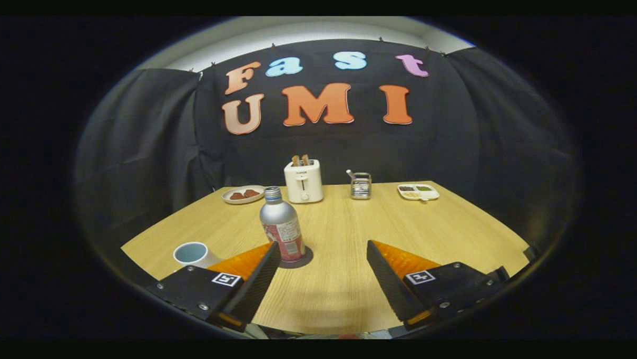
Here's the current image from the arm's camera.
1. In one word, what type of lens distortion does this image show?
Fisheye
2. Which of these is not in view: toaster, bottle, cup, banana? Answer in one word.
Banana
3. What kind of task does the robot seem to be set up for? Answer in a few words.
Handling breakfast items
4. Based on this photo, what's the distance between the dark round coaster seen at (303, 260) and the white toaster seen at (303, 181)? (in millimeters) Reply in plain English.
Around 384mm, point to point.
5. Distance of the white divided dish seen at (419, 192) relative to the silver bottle seen at (281, 225)? (in millimeters) Reply in plain English.
I'd say 629mm.
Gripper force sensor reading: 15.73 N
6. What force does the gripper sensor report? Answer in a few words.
15.73 N
